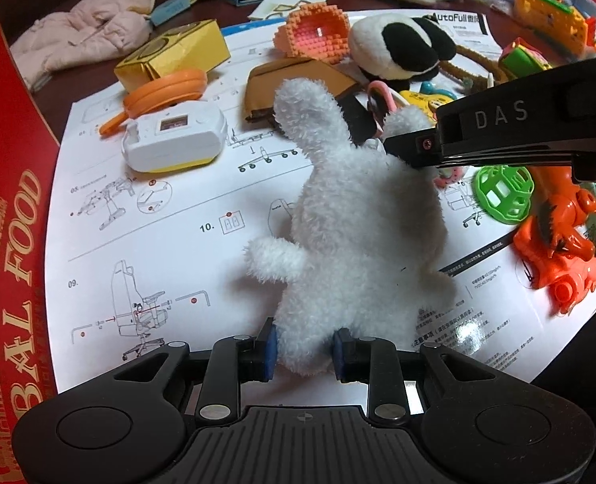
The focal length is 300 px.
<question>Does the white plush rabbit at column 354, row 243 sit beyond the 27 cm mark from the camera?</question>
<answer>Nope</answer>
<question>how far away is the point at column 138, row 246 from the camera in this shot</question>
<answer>22.0 cm</answer>
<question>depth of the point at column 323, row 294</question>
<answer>13.2 cm</answer>
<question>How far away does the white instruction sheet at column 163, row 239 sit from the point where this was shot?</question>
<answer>22.3 cm</answer>
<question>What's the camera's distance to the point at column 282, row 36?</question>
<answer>29.7 cm</answer>
